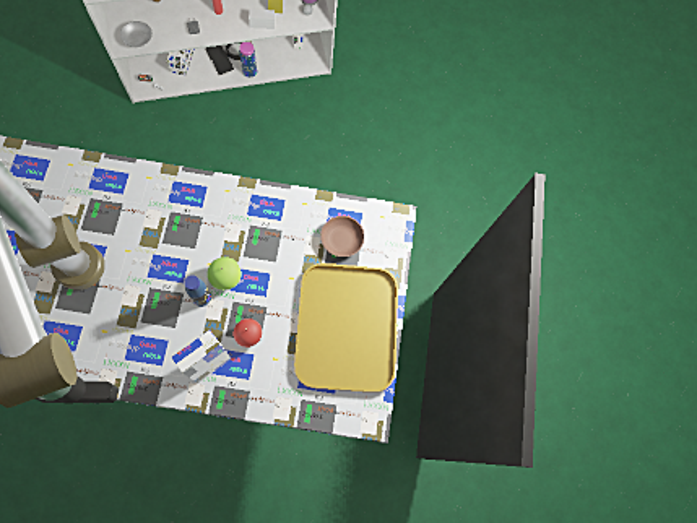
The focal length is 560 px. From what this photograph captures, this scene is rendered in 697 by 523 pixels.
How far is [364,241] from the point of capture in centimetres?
135.8

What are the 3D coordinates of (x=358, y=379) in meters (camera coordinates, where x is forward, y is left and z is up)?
(1.247, -0.022, -0.264)

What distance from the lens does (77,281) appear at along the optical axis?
123.4 cm

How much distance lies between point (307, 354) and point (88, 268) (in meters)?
0.528

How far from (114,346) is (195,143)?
1195 millimetres

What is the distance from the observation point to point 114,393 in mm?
964

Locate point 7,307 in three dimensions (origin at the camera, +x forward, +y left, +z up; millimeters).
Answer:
(785, 483, -66)

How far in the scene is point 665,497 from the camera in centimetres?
193.3

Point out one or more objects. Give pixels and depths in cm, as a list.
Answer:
- box (200,358): 106.4 cm
- tray (346,328): 128.2 cm
- bowl (343,236): 135.3 cm

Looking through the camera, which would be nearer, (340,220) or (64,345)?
(64,345)

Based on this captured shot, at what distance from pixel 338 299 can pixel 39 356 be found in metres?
0.665

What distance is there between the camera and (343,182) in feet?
7.286

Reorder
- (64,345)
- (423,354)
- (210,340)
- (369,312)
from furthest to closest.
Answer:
1. (423,354)
2. (369,312)
3. (210,340)
4. (64,345)

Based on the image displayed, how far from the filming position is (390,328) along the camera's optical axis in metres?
1.290

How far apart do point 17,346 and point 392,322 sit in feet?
2.515

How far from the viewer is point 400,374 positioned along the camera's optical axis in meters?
1.996

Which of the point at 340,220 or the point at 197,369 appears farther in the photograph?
the point at 340,220

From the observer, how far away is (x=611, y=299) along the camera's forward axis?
215.3 centimetres
